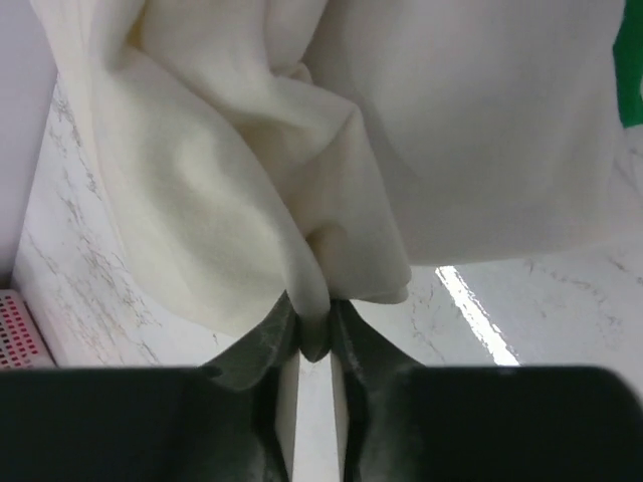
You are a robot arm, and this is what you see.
- distance camera to the spot at pixel [53, 322]: 59 cm.
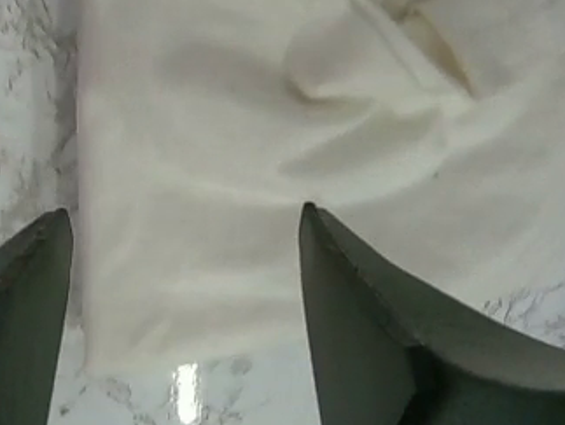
- distance camera to the spot at pixel [109, 424]: 37 cm.
